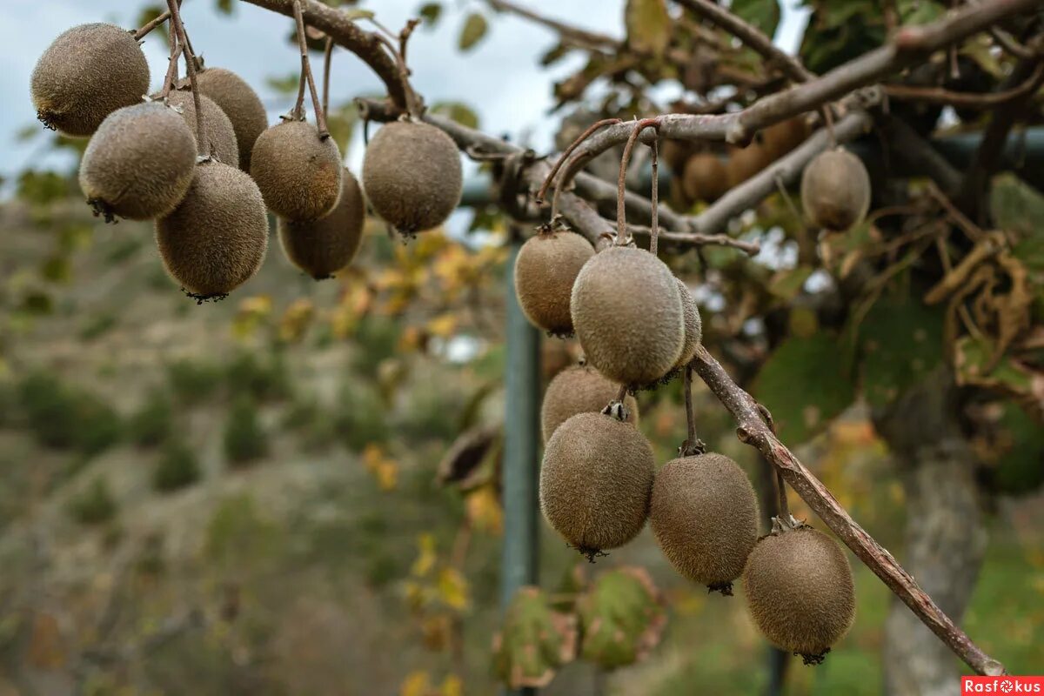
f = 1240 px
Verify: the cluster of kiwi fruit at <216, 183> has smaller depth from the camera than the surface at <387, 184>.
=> yes
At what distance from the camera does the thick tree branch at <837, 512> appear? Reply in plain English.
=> Along the camera's viewing axis, the thick tree branch at <837, 512> is 48.4 cm out.
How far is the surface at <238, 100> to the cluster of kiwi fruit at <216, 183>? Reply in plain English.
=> The straight-line distance between the surface at <238, 100> and the cluster of kiwi fruit at <216, 183> is 8.5 cm.
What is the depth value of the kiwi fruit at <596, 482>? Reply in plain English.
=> From where the picture was taken, the kiwi fruit at <596, 482> is about 54.9 cm away.
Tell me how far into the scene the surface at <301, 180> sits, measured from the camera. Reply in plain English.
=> The range from the camera to the surface at <301, 180> is 58.0 cm.
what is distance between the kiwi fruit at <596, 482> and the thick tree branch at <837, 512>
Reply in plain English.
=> The vector from the kiwi fruit at <596, 482> to the thick tree branch at <837, 512> has a length of 11.1 cm.
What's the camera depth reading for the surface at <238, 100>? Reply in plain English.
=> Seen from the camera, the surface at <238, 100> lies at a depth of 60.4 cm.
